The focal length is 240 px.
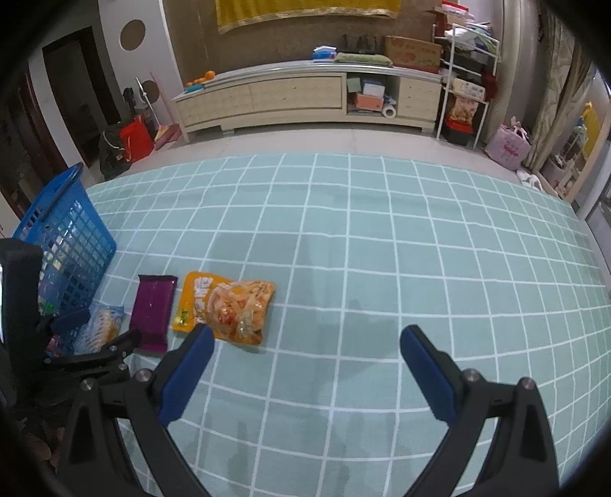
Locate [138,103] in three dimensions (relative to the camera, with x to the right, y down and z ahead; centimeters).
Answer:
(-142.7, -131.6, 124.0)

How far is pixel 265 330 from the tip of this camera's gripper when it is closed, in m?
0.061

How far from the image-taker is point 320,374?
0.504 ft

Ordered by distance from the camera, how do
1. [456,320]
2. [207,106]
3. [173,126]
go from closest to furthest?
[456,320] < [207,106] < [173,126]

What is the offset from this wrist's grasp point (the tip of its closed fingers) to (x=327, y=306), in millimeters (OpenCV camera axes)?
(15, 1, 55)

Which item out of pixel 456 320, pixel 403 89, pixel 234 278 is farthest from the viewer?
pixel 403 89

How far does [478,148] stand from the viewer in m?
1.129

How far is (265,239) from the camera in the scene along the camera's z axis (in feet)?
0.750

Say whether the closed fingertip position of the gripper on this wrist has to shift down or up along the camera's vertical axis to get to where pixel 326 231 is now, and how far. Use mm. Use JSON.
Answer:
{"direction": "up", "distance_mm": 64}

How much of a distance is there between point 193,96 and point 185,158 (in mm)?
430

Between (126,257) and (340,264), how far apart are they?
0.260 metres

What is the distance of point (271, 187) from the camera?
0.274 m

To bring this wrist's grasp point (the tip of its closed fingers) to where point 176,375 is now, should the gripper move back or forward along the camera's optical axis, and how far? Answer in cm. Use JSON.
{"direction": "back", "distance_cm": 6.2}

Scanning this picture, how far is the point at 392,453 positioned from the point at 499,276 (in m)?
0.195

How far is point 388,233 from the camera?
0.728 feet

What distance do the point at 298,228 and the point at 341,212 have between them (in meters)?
0.049

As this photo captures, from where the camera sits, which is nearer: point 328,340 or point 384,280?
point 328,340

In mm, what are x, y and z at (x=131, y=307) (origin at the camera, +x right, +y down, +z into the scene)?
(-187, 50, 193)

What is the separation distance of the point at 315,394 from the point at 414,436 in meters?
0.082

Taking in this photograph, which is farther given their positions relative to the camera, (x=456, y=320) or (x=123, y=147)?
(x=123, y=147)

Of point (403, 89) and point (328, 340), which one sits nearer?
point (328, 340)

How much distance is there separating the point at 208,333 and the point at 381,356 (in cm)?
12.2

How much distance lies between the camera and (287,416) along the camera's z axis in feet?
0.449

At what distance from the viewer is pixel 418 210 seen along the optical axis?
238 mm

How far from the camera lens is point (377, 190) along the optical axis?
25.9cm

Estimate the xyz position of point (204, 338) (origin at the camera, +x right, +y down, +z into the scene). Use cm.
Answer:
(-4.7, 3.6, 9.6)

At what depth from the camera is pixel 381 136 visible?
3.875ft
